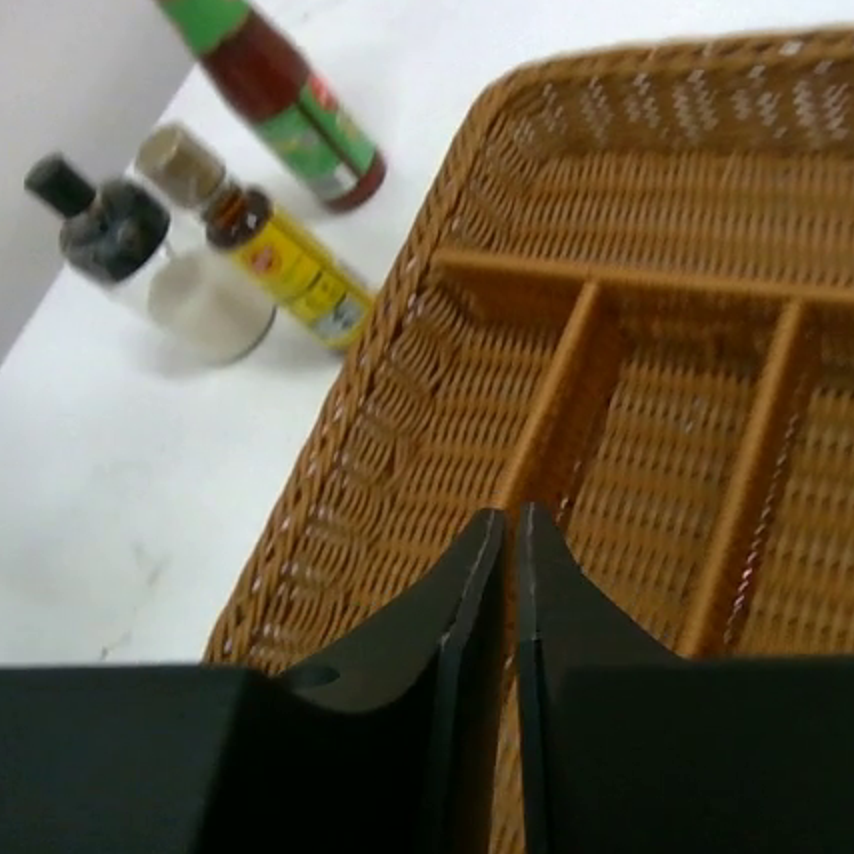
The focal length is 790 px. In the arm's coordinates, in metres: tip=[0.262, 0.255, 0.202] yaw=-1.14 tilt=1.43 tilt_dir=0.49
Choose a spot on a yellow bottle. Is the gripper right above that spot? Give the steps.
Yellow bottle: at (267, 243)
Going straight down, the gripper lands at: (724, 698)
Gap right in the image ≈ -0.169 m
Gap up in the image ≈ 0.207 m
Image right, in the arm's axes = (cos(yaw), sin(yaw)) = (cos(-1.14), sin(-1.14)) = (0.418, -0.909)
Image up, in the arm's axes = (-sin(yaw), cos(yaw)) = (0.909, 0.418)
Move = gap right · image right + gap up · image up = -0.169 · (0.418, -0.909) + 0.207 · (0.909, 0.418) = (0.118, 0.240) m
Target = tip + move = (0.262, 0.255) + (0.118, 0.240) = (0.380, 0.495) m
Length of the move = √(0.118² + 0.240²) = 0.267 m
Lined up (within 0.02 m)? 0.267 ≥ 0.02, so no
